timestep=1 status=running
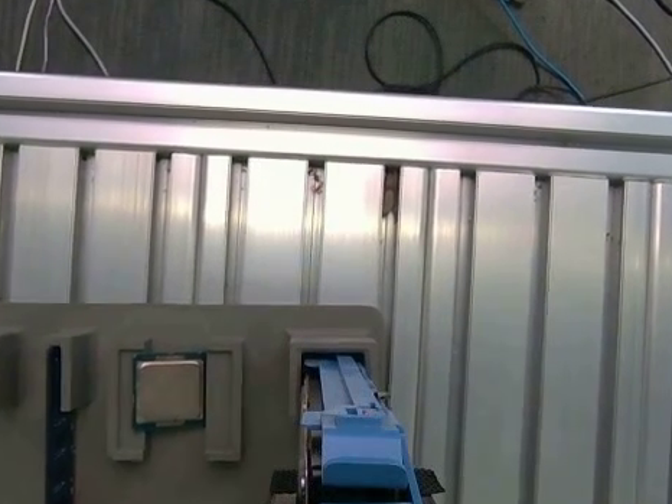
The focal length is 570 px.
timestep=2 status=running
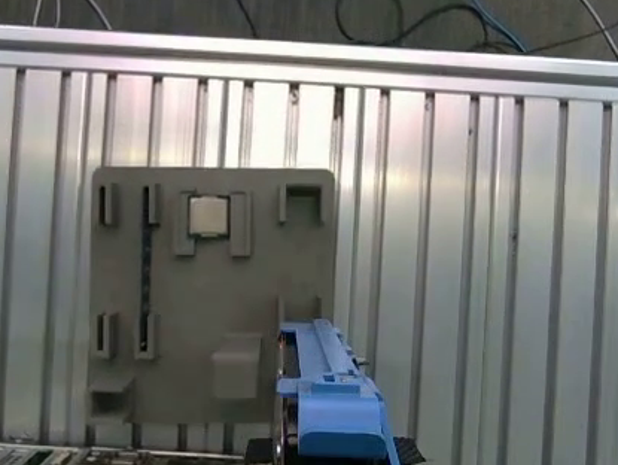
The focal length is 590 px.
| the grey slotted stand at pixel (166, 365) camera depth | 49.8 cm |
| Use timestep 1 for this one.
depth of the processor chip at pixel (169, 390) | 27.2 cm |
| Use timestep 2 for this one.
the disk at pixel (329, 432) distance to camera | 12.4 cm |
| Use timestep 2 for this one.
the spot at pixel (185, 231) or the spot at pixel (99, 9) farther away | The spot at pixel (99, 9) |
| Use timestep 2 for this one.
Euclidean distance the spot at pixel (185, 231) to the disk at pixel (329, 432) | 38.8 cm |
